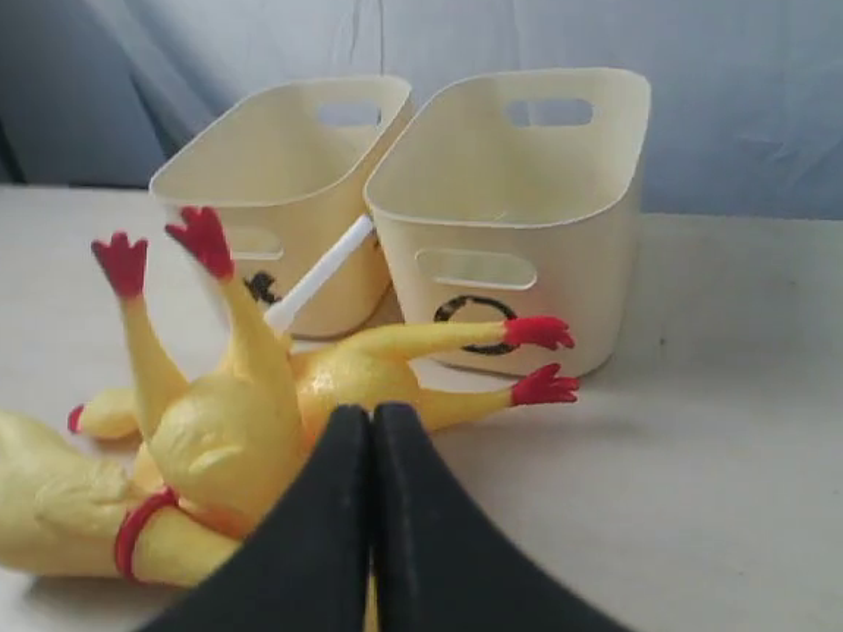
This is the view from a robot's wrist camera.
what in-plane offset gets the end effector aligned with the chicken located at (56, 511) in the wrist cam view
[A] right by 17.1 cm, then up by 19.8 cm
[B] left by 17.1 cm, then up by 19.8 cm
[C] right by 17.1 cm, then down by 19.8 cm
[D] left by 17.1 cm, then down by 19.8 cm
D
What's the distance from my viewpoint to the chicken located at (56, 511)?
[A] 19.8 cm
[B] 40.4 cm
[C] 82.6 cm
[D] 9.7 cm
B
